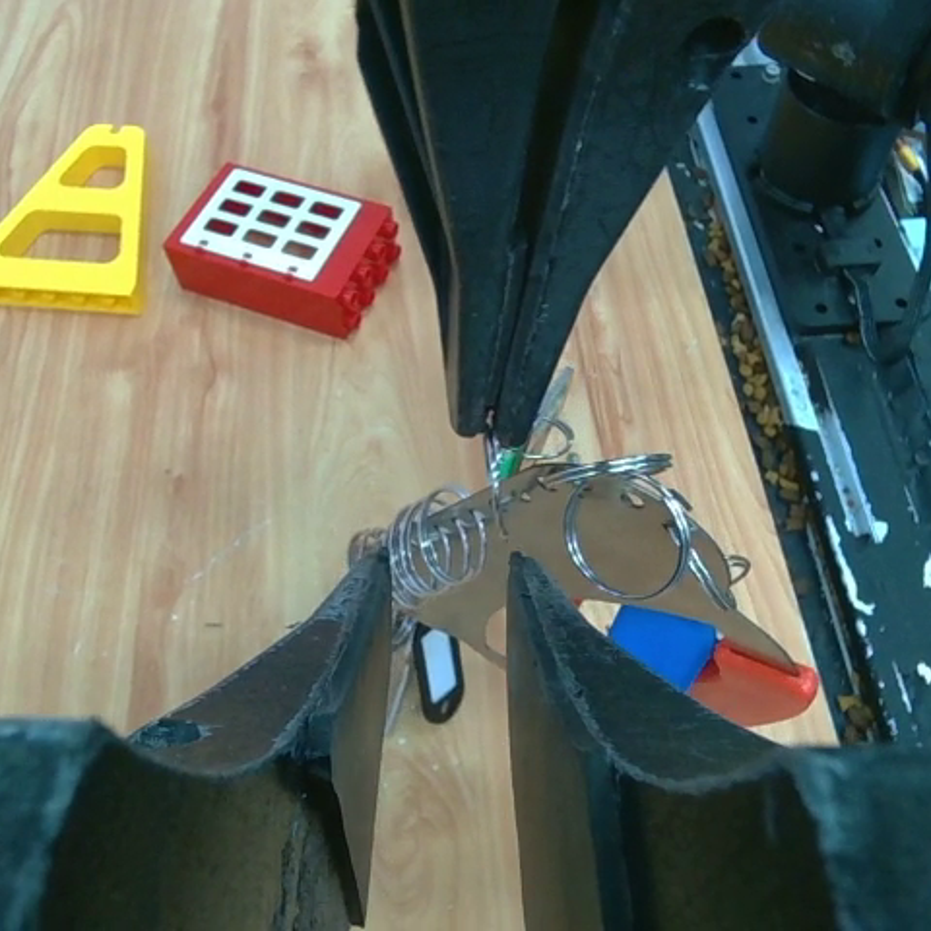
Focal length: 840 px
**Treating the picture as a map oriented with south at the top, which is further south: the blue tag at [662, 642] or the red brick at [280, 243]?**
the red brick

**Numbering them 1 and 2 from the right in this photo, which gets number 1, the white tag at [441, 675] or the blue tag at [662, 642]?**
the blue tag

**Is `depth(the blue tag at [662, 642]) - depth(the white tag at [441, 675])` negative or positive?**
negative

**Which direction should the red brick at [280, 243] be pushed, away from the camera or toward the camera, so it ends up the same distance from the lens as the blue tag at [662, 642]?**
toward the camera

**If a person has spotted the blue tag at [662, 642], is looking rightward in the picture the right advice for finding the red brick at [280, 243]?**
no

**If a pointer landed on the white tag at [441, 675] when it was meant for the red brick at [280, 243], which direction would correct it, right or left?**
left

